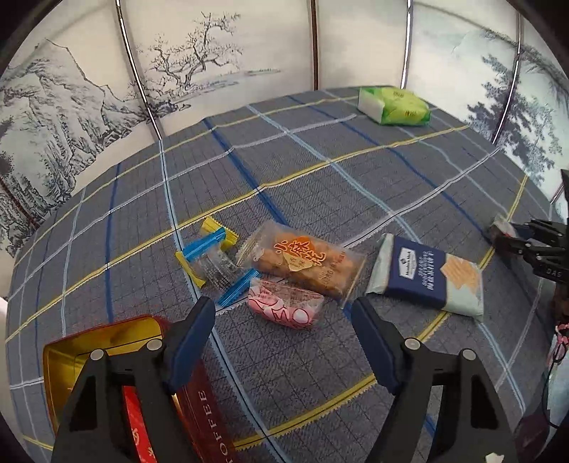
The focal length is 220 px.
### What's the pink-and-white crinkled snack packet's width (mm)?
The pink-and-white crinkled snack packet measures 27 millimetres across.

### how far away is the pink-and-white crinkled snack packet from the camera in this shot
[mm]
The camera sees the pink-and-white crinkled snack packet at a depth of 136 millimetres.

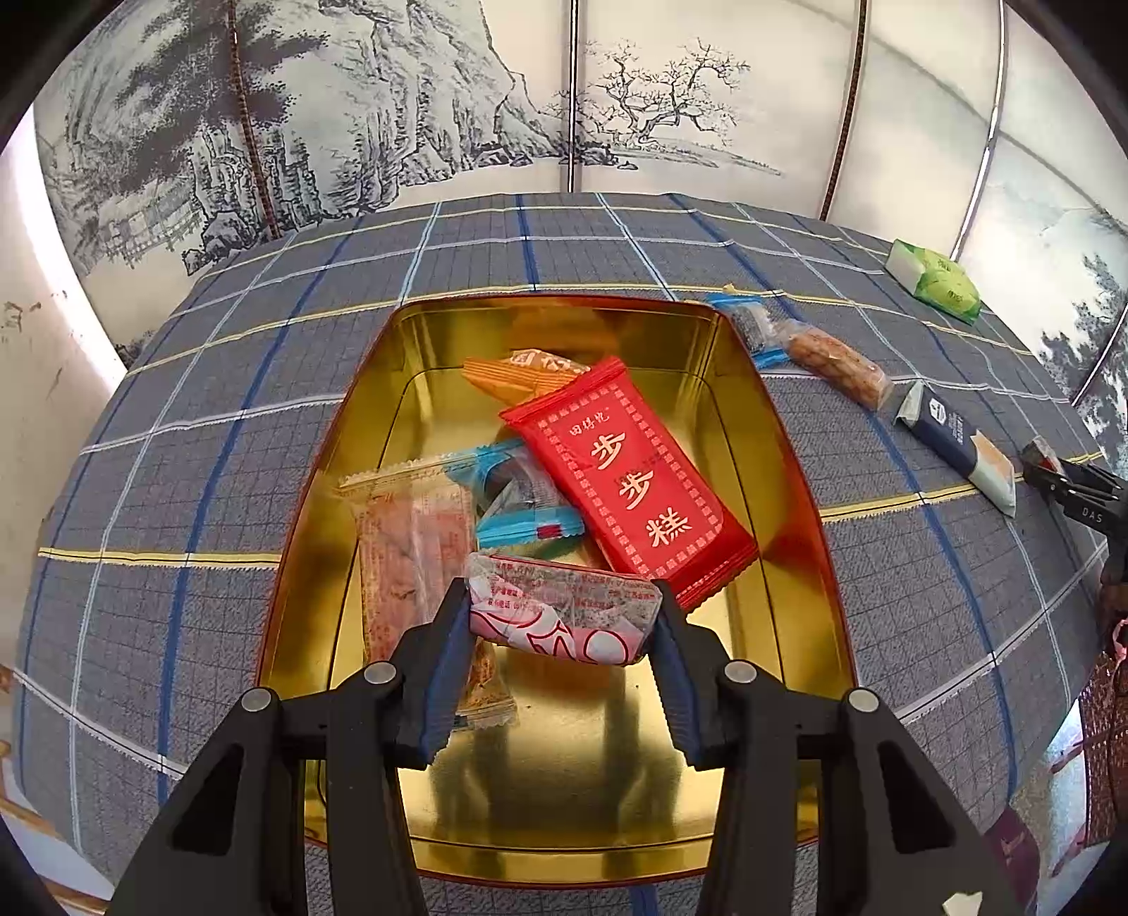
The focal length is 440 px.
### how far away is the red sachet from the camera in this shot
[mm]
The camera sees the red sachet at a depth of 166 millimetres.

